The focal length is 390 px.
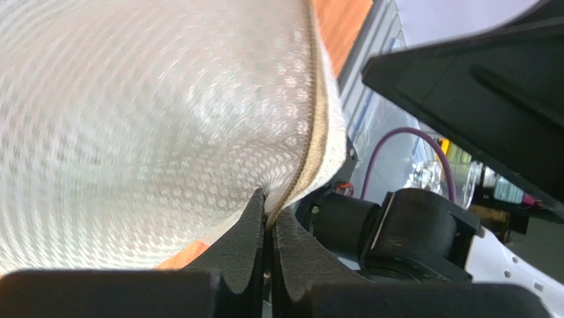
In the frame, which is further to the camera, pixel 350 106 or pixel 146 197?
pixel 350 106

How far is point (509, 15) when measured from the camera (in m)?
0.49

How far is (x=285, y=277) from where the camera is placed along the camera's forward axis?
0.235 ft

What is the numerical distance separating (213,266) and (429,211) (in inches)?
11.82

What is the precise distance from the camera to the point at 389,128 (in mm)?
585

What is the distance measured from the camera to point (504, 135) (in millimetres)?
142

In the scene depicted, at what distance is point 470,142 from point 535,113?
0.02 metres

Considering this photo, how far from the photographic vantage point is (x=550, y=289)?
338mm

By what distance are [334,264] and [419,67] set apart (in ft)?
0.29

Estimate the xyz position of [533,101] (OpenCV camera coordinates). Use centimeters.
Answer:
(8.7, -2.0, 13.6)

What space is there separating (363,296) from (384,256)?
31.9cm

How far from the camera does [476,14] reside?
1.644 ft

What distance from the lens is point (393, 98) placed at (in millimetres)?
145

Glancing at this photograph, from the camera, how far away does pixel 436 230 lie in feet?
1.09

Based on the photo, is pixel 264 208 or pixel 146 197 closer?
pixel 264 208

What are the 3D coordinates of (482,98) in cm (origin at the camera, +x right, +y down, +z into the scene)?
(7.1, -2.2, 14.0)

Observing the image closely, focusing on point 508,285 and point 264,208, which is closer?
point 508,285
